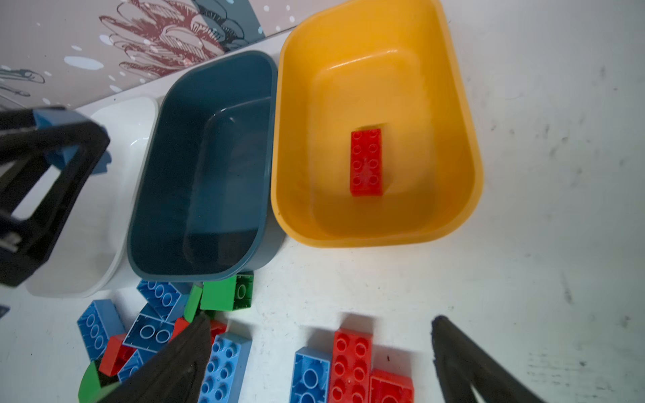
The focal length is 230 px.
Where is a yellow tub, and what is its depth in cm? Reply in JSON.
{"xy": [467, 146], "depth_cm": 16.6}
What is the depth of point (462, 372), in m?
0.074
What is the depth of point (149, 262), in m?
0.234
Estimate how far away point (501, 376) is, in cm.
6.4
